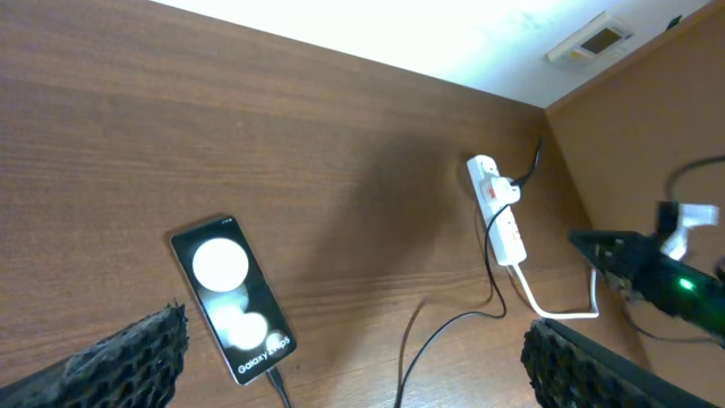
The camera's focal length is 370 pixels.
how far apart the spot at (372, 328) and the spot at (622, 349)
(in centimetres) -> 63.1 cm.
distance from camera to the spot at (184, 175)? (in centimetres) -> 40.4 cm.
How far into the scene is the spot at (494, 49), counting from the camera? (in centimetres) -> 71.6 cm.
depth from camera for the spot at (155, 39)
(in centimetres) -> 44.7 cm.
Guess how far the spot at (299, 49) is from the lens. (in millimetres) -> 576 mm.
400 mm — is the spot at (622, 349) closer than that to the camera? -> No.
